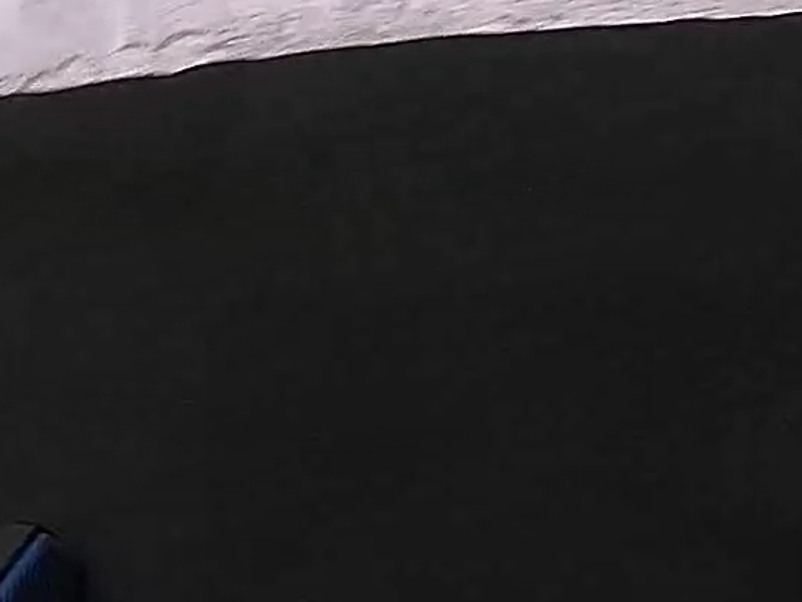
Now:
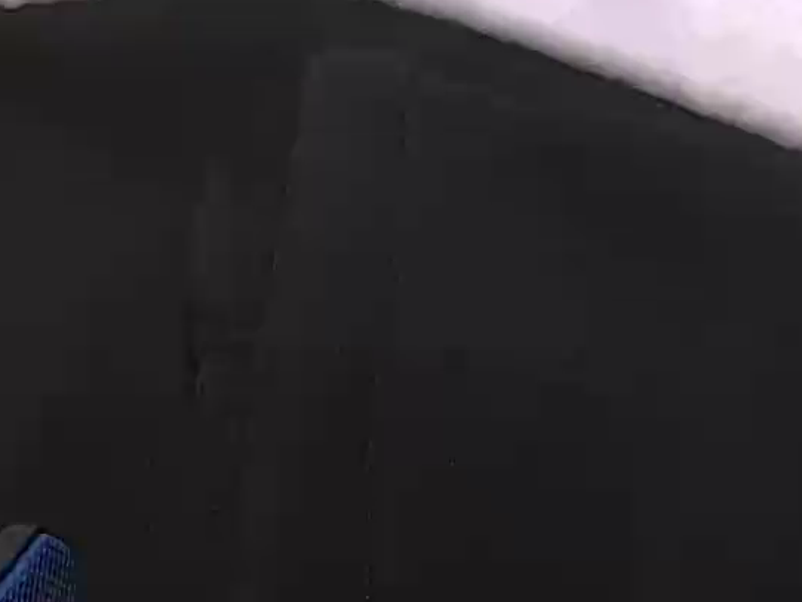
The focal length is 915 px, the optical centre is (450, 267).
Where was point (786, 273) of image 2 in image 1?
[157, 258]
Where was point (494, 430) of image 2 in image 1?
out of view
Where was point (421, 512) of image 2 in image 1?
out of view
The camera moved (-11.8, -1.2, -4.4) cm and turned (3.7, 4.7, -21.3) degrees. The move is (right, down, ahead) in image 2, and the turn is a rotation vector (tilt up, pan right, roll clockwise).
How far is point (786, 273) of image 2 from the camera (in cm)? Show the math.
Same point in image 1: (157, 258)
Lens distortion: too large to triangulate
Estimated depth: about 17.1 cm
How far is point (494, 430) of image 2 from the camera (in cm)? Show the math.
Same point in image 1: out of view, so can't triangulate
Estimated depth: about 14.1 cm
